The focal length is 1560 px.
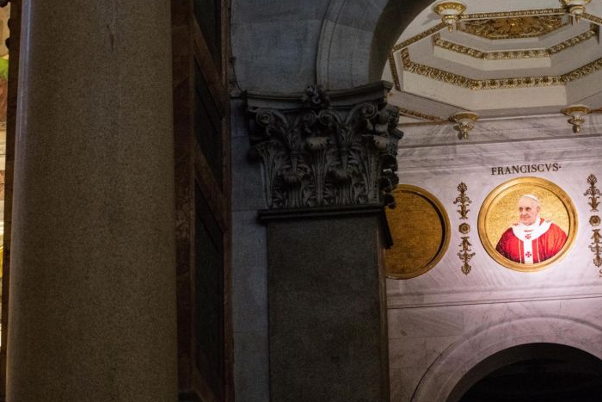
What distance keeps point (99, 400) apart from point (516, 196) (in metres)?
14.6

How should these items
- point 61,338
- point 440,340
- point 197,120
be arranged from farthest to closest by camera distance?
point 440,340 > point 197,120 > point 61,338

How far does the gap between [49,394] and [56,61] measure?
1.59 metres

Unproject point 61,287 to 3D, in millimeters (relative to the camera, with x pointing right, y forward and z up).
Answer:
(-1068, 6946, -387)

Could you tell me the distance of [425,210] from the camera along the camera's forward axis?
20919mm

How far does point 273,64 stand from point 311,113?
0.59 m

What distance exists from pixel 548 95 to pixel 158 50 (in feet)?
46.7

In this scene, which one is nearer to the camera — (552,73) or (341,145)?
(341,145)

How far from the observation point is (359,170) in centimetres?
1192

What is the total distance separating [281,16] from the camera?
12.4m

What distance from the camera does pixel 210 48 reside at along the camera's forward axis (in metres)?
11.7

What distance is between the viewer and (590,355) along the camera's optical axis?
19.9 m

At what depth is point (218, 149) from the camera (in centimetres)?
1180

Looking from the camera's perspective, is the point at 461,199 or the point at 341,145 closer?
the point at 341,145

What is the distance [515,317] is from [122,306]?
13717 mm

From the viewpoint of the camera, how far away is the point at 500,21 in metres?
21.2

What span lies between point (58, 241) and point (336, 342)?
4759mm

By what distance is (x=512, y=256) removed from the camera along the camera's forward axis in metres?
20.6

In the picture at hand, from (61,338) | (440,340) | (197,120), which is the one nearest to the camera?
(61,338)

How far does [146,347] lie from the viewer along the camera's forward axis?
6986mm

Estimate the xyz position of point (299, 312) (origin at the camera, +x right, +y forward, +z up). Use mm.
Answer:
(-10, 11627, -832)

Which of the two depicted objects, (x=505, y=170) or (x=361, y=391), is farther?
(x=505, y=170)

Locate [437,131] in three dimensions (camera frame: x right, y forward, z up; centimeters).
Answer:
(184, 2111, 94)
